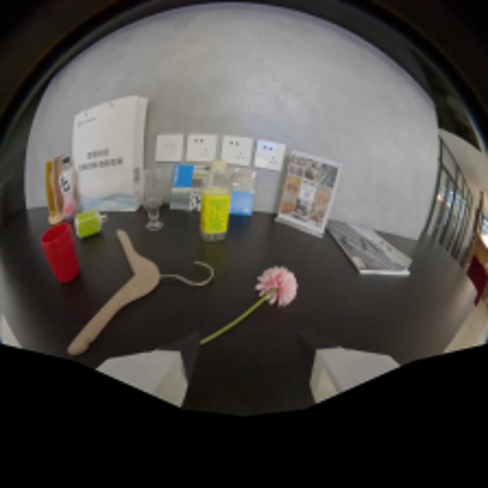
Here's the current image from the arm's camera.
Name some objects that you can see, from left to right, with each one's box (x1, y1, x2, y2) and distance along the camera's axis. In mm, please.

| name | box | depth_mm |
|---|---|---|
| wooden clothes hanger | [68, 231, 213, 355] | 276 |
| white paper bag | [72, 96, 148, 211] | 362 |
| white wall socket | [155, 133, 183, 163] | 478 |
| magazine | [170, 163, 257, 216] | 520 |
| white wall socket | [187, 133, 218, 161] | 488 |
| yellow bottle | [200, 161, 231, 242] | 361 |
| white wall socket | [222, 135, 253, 166] | 501 |
| white wall socket | [255, 139, 285, 170] | 512 |
| pink flower | [255, 266, 298, 307] | 278 |
| magazine | [277, 150, 342, 237] | 480 |
| magazine | [327, 220, 412, 277] | 471 |

